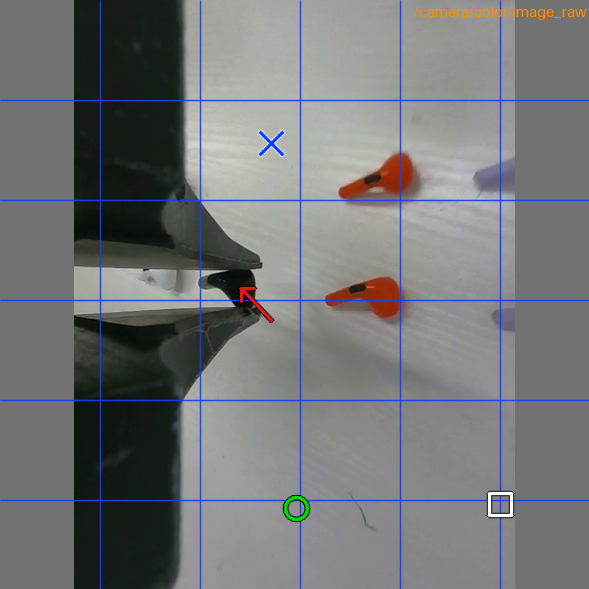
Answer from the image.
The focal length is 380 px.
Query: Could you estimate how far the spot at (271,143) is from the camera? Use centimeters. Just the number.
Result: 19.1
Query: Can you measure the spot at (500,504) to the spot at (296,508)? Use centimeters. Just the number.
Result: 8.2
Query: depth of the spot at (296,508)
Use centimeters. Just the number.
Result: 16.6
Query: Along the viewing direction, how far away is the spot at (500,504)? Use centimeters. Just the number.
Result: 12.8
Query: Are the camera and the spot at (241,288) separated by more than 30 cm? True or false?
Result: False.
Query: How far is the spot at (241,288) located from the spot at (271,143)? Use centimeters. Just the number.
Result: 9.0
